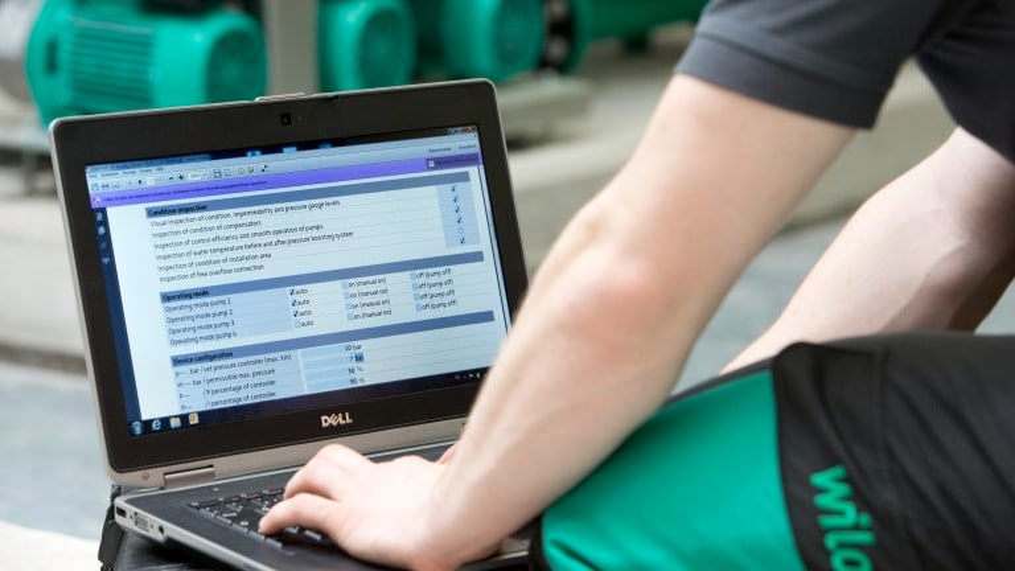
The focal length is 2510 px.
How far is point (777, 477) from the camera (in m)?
1.298
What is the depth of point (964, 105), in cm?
131.7
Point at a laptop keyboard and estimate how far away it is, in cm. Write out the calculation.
Position in the image: (251, 517)
Endpoints: (189, 502), (333, 542)
Size in pixels = sqrt((333 - 189)^2 + (542 - 502)^2) = 149 px
Actual size ≈ 9.1 cm
Depth = focal length * actual size / size in pixels = 2510 * 9.1 / 149 = 153.3 cm
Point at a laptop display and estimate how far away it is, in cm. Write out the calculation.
Position in the image: (288, 272)
Endpoints: (86, 328), (514, 217)
Size in pixels = sqrt((514 - 86)^2 + (328 - 217)^2) = 442 px
Actual size ≈ 28.9 cm
Depth = focal length * actual size / size in pixels = 2510 * 28.9 / 442 = 164.1 cm
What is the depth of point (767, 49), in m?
1.245
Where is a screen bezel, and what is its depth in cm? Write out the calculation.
Position in the image: (264, 132)
Endpoints: (86, 342), (494, 109)
Size in pixels = sqrt((494 - 86)^2 + (342 - 109)^2) = 470 px
Actual size ≈ 30.8 cm
Depth = focal length * actual size / size in pixels = 2510 * 30.8 / 470 = 164.5 cm
